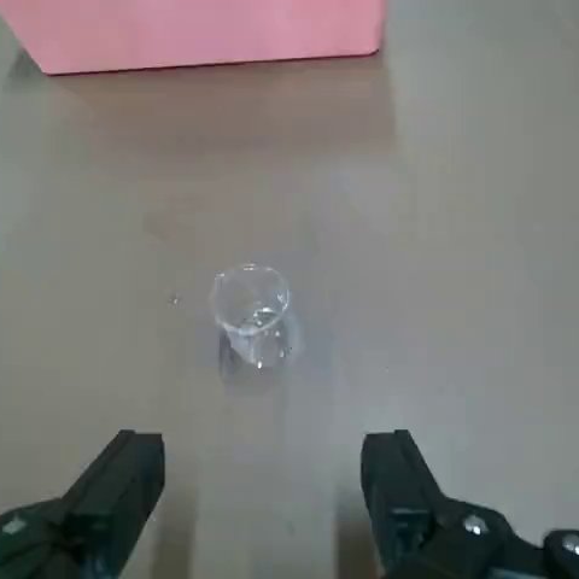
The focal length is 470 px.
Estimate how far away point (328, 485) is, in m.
0.224
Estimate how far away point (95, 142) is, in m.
0.363
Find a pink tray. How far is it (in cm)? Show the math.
Pixel: (68, 35)
Edges: (17, 36), (380, 36)
Size in the image = 380 - 17 = 363 px
Actual size ~ 29.5 cm
Distance from the camera = focal length * actual size / size in the image = 470 * 29.5 / 363 = 38.2 cm
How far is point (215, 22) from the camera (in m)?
0.364
